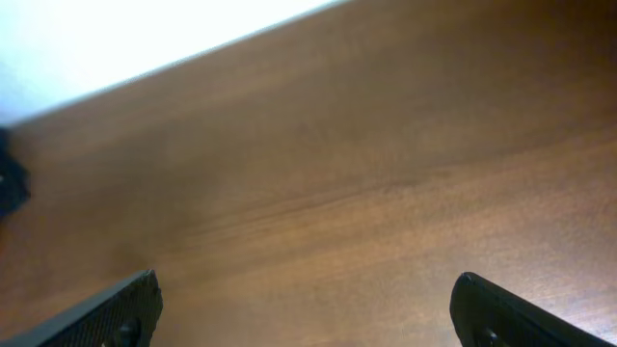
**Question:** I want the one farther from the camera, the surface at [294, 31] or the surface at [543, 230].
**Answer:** surface at [294, 31]

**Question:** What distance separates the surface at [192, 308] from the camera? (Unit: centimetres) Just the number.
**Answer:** 48.4

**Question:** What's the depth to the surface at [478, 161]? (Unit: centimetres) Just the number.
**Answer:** 47.2

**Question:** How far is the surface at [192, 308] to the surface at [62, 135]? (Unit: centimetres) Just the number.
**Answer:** 51.5

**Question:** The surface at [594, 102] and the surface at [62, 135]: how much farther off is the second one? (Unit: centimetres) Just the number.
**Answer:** 22.6

